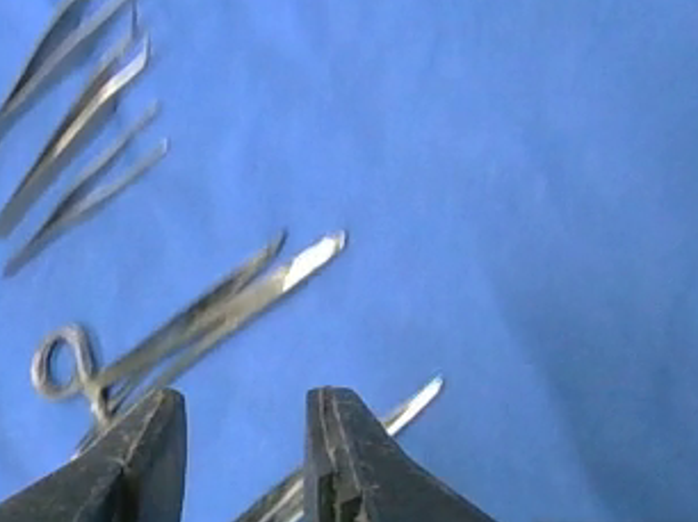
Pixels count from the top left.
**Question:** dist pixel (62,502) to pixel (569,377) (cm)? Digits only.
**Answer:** 13.8

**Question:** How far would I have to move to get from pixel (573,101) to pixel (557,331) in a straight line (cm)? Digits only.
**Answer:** 5.3

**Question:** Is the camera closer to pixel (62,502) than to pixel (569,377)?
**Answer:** Yes

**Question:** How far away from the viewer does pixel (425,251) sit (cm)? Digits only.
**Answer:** 23.1

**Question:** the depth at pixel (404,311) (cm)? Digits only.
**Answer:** 23.3

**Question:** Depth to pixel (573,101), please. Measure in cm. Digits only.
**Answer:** 21.1

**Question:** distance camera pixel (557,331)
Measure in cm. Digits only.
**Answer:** 20.7

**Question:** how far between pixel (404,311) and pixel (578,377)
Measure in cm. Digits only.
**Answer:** 4.9

